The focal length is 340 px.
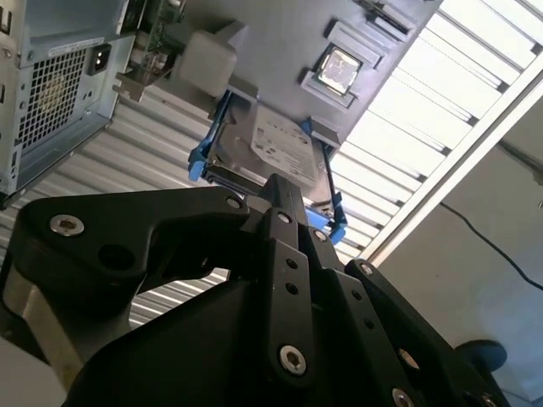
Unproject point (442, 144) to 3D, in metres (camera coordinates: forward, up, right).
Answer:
(0.373, 0.065, 0.188)

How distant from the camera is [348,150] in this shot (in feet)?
1.238

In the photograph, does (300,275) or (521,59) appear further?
(521,59)

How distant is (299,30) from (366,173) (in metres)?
0.173

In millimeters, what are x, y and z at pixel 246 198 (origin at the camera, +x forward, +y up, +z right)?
(129, 2, -9)

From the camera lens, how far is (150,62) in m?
0.253

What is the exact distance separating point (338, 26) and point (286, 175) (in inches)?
5.93

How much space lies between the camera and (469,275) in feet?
5.250

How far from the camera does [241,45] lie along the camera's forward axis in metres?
0.313

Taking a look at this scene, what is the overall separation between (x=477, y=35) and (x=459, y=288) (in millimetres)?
1625

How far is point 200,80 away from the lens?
19.9 centimetres

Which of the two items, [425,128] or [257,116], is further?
[425,128]

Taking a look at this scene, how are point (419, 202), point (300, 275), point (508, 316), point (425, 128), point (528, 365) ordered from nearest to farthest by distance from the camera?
1. point (300, 275)
2. point (425, 128)
3. point (419, 202)
4. point (508, 316)
5. point (528, 365)

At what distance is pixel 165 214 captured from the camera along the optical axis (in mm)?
89

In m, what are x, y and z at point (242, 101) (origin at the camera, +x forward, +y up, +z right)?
(0.313, 0.094, -0.027)

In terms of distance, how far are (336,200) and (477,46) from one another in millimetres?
215

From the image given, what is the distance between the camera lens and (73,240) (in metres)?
0.067

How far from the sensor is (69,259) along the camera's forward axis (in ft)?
0.208

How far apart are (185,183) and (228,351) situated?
35.4 centimetres

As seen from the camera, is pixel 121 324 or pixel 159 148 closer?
pixel 121 324

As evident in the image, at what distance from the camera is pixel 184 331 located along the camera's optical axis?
6.6 centimetres

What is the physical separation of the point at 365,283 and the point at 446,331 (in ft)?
6.773

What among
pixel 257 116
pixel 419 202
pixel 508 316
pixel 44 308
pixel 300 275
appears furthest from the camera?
pixel 508 316
